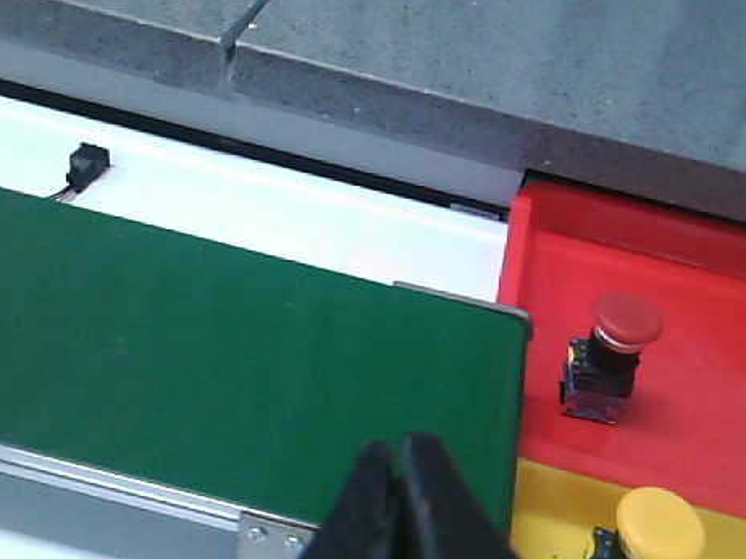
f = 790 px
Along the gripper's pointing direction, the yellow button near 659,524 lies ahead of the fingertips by 18.5 centimetres.
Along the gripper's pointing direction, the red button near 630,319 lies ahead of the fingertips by 30.1 centimetres.
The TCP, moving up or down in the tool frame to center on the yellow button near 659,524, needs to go 14.4 centimetres down.
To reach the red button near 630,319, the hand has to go right.
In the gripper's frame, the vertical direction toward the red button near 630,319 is down.
